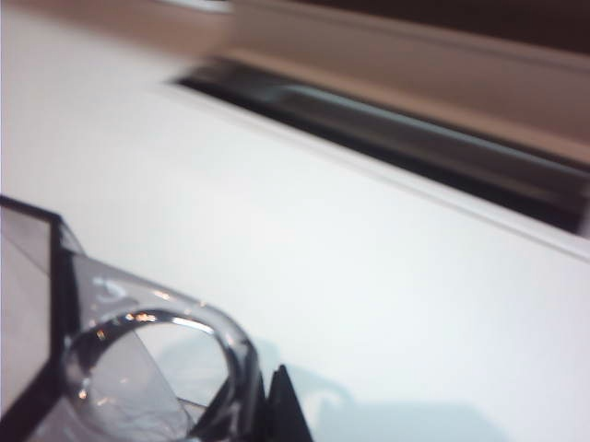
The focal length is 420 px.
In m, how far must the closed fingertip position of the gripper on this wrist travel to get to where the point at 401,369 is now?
0.126

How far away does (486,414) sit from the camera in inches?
7.22

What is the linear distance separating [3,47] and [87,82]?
0.217 meters

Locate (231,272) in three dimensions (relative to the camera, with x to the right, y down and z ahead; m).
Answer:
(-0.042, 0.032, 0.257)

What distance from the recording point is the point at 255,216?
285 millimetres

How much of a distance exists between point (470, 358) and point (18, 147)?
1.347 ft

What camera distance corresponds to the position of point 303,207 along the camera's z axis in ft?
0.933

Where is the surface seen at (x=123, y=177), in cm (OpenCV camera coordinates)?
(-14.1, -3.4, 33.5)

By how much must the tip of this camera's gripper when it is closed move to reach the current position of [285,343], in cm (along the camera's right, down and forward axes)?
(0.1, 2.8, 12.5)

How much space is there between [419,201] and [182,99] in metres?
0.252

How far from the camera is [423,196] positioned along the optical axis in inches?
10.80

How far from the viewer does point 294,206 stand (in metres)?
0.286

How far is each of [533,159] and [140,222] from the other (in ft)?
0.896

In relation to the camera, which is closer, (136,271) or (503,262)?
(503,262)

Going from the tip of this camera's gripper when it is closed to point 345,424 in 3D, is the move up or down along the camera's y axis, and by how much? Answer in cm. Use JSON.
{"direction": "down", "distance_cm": 5.5}

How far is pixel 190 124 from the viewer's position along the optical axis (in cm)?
37.1

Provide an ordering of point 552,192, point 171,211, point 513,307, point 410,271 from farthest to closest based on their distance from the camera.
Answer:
point 171,211
point 552,192
point 410,271
point 513,307

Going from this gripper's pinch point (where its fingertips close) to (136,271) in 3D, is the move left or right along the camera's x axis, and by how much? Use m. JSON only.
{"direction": "left", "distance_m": 0.095}

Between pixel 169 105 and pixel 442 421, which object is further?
pixel 169 105

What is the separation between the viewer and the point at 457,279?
230 millimetres

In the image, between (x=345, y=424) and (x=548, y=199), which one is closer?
(x=345, y=424)

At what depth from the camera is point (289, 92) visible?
38.3 cm

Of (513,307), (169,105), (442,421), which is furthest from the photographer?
(169,105)

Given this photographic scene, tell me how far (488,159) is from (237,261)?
0.600 ft

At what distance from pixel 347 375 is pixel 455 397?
0.050 meters

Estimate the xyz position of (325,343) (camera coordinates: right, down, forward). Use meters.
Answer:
(0.013, 0.064, 0.217)

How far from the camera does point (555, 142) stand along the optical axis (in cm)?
29.1
